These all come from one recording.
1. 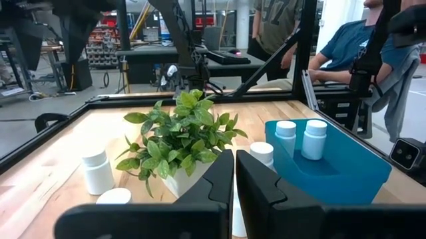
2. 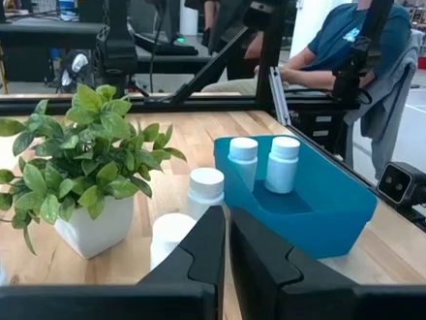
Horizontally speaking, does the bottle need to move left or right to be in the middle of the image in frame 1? left
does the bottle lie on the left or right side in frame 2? right
